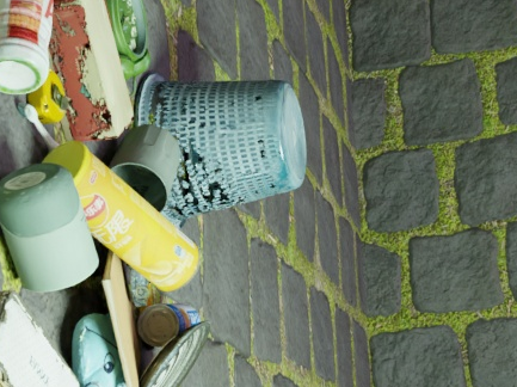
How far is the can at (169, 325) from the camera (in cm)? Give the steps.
Edges: (137, 319), (202, 319)
Real size across the line of sight ≈ 8.3 cm
Size in pixels = 202 - 137 = 65 px
Focal length ≈ 1100 px
Depth = focal length · real size / size in pixels = 1100 · 8.3 / 65 = 140.5 cm
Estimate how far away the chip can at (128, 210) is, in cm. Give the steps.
Edges: (47, 154), (189, 280)
Real size across the line of sight ≈ 20.8 cm
Size in pixels = √((189 - 47)² + (280 - 154)²) = 190 px
Depth = focal length · real size / size in pixels = 1100 · 20.8 / 190 = 120.4 cm
